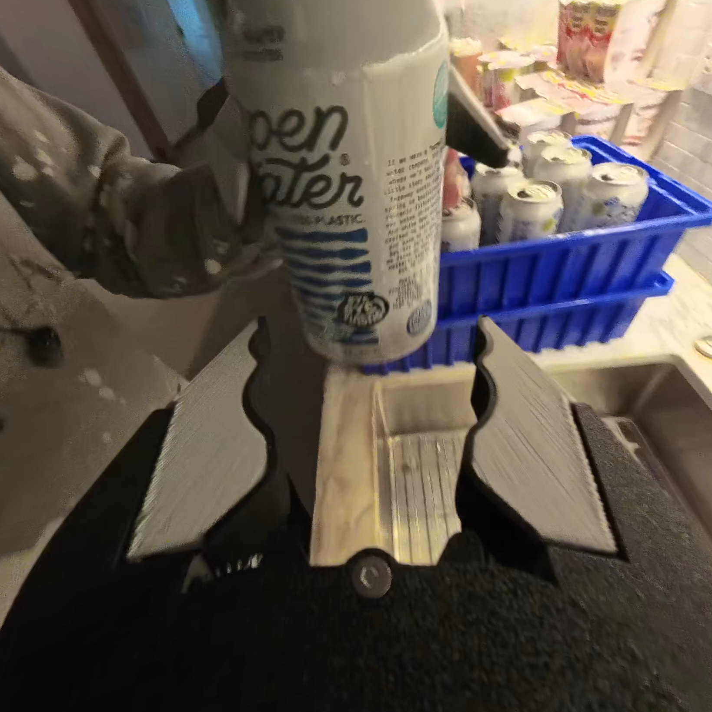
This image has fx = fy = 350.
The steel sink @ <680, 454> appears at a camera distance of 47.4 cm.
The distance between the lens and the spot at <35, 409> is 18.6 cm.
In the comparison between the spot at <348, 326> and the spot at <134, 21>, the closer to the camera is the spot at <348, 326>.
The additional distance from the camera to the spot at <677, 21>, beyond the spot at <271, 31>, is 44.6 cm.
